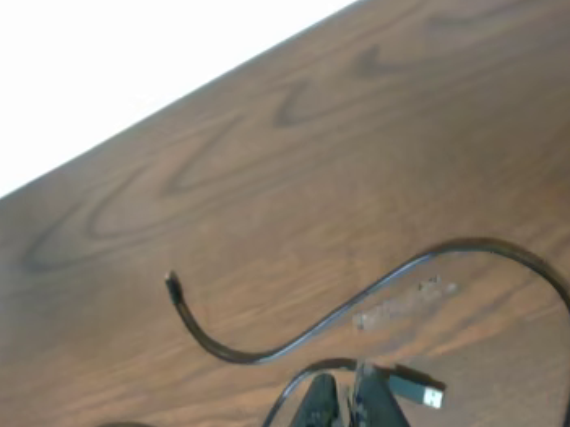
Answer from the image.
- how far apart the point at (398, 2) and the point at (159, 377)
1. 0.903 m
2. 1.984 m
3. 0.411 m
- 3
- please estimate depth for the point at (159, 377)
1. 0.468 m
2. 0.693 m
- 1
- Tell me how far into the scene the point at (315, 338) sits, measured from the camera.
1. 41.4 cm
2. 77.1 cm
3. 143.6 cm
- 1
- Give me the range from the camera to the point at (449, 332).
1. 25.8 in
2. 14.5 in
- 2
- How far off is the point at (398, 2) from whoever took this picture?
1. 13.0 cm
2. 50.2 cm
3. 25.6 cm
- 2
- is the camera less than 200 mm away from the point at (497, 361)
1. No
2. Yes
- 1
